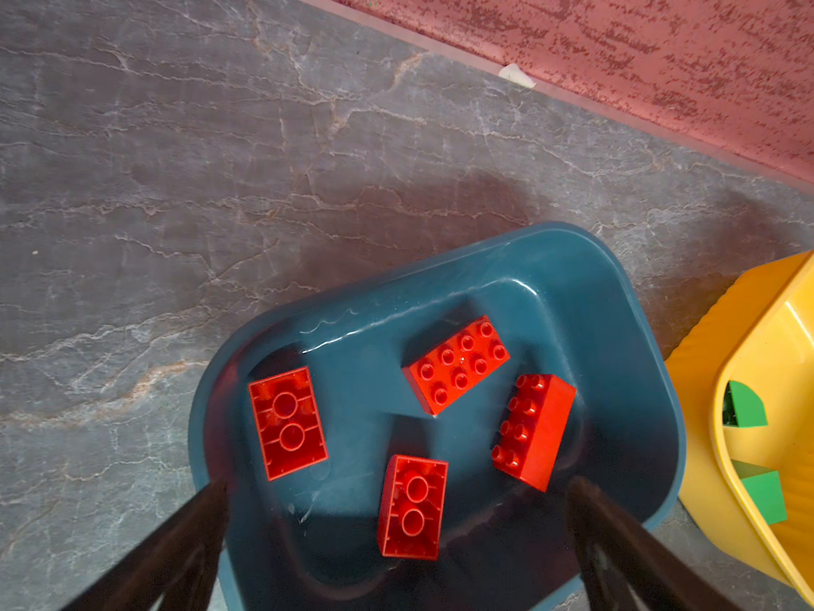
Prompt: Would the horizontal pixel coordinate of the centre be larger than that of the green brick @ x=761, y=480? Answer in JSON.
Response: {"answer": "no"}

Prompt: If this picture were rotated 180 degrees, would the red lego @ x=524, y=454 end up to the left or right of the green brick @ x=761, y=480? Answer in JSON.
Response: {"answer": "right"}

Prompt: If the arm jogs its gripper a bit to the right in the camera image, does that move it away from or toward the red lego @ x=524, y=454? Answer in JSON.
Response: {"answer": "toward"}

